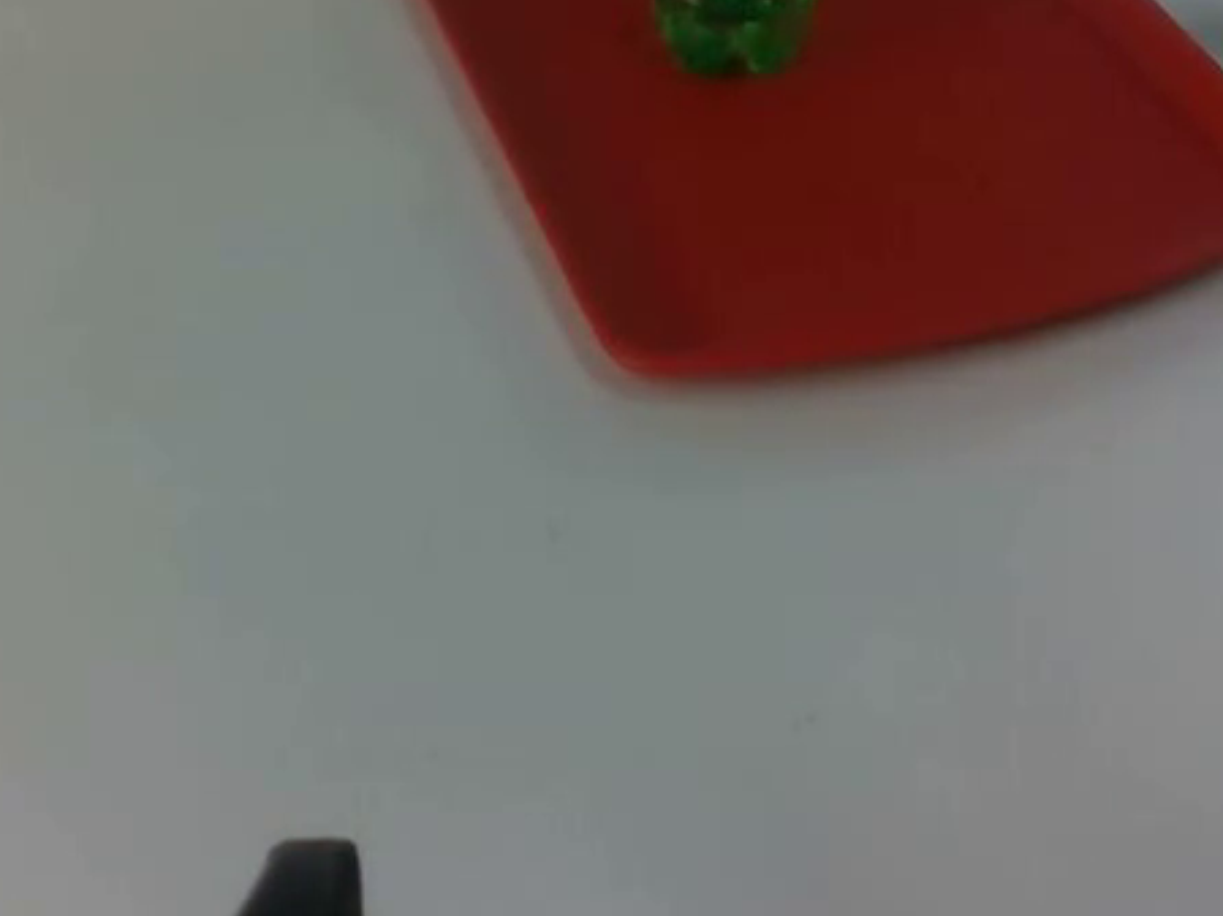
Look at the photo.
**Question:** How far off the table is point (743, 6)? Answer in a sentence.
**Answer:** Its height is 0.036 metres.

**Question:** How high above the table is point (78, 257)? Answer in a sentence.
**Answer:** It's 0.000 metres up.

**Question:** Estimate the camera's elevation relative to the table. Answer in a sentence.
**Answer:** The camera is at 0.397 metres.

